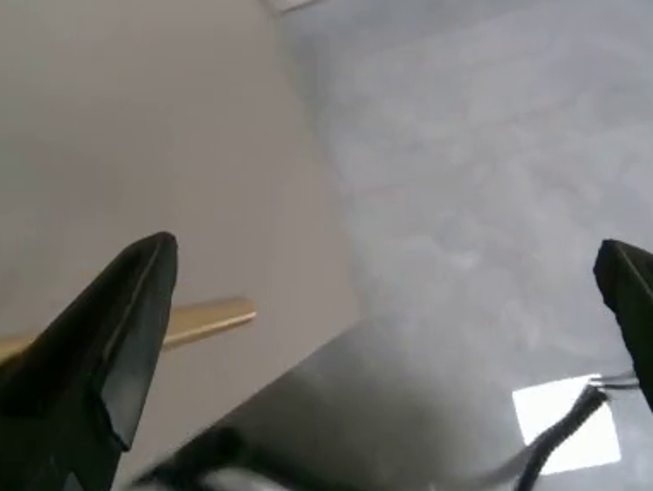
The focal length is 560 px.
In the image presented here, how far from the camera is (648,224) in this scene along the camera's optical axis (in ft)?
2.217

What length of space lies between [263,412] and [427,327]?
0.849 feet

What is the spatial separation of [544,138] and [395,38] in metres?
0.236

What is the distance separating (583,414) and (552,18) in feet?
1.668

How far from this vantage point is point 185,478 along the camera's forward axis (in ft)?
1.774

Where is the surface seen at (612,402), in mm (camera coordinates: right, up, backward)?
(362, -198, -683)

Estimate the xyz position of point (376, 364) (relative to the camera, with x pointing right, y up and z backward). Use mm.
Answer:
(68, -160, -744)

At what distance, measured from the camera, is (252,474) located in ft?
1.752

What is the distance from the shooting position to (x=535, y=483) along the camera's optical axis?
0.704 m

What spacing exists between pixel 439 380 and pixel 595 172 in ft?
1.087

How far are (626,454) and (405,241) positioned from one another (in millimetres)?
389

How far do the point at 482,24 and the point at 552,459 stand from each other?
57.0 centimetres

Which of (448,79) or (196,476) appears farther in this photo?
(448,79)

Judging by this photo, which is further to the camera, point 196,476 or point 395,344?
point 395,344

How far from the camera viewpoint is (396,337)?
0.739 m

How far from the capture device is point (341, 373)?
29.65 inches

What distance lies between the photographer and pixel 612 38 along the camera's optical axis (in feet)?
2.283

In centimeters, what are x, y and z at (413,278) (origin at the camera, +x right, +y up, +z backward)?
(11.7, -4.4, -73.6)

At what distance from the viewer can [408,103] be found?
29.38 inches

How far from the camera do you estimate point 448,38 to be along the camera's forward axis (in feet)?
2.419
